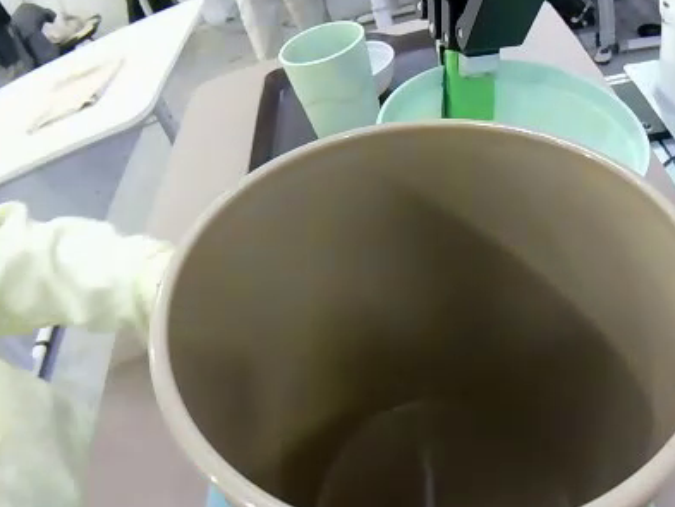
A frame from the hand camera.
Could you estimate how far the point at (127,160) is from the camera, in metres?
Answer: 2.731 m
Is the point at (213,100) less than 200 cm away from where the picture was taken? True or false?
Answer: true
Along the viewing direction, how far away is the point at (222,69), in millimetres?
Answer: 3337 mm
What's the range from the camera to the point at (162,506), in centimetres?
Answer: 47.5 cm
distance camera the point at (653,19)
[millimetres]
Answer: 2475 mm
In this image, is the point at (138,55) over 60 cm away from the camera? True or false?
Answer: true
